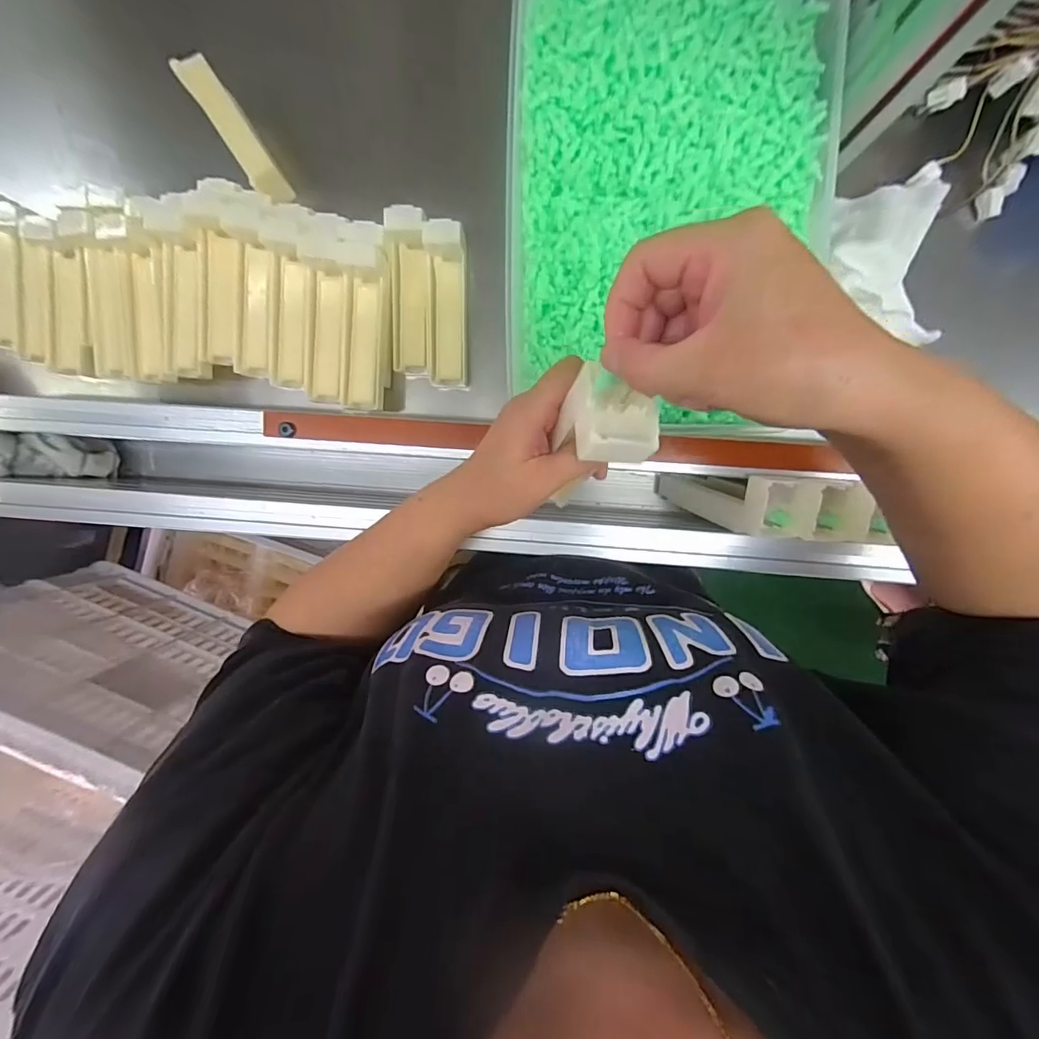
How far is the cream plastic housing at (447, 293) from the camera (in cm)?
46.4
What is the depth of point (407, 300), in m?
0.443
